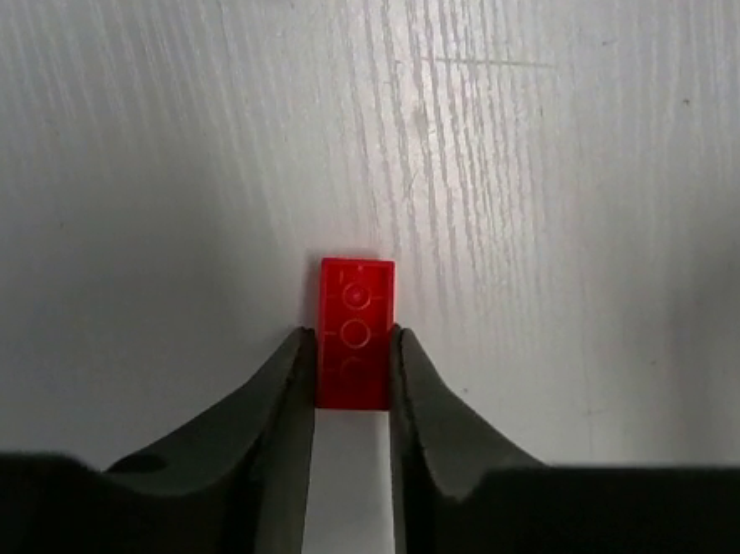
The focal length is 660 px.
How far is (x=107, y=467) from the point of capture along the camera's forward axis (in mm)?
72

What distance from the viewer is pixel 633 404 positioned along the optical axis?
0.168 metres

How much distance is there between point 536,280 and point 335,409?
0.057 meters

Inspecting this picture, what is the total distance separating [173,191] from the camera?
0.142 meters

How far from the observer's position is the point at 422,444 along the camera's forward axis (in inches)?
3.16

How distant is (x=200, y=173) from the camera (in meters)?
0.142

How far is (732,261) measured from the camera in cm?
16.3

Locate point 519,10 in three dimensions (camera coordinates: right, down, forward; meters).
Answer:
(0.033, -0.059, 0.143)

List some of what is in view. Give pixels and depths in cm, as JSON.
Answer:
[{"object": "small red lego", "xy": [354, 298], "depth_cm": 14.5}]

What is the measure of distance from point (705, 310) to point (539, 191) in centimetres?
5.5

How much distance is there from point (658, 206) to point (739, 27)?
0.045m

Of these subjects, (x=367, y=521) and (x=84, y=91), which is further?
(x=367, y=521)

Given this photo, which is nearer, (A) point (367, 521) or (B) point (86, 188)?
(B) point (86, 188)

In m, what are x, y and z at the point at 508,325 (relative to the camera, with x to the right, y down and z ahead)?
(0.033, 0.012, 0.158)

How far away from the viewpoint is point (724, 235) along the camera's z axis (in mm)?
161

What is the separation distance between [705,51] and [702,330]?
2.71 inches

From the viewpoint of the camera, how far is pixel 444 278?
154 mm
